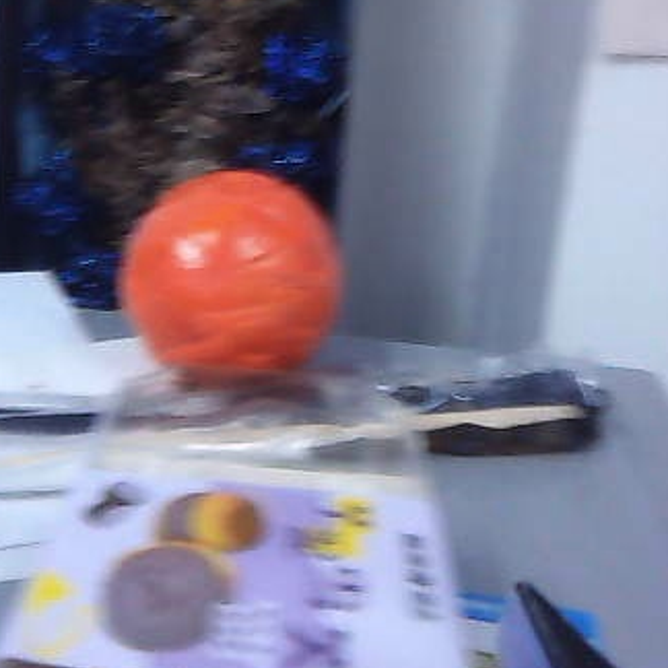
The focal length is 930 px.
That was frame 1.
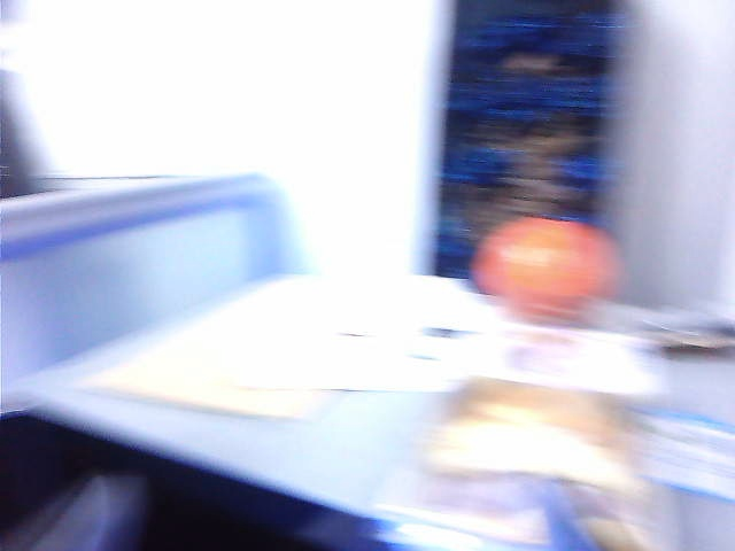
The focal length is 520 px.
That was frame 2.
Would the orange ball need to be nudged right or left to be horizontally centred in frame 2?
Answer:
left
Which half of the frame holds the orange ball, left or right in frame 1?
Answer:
left
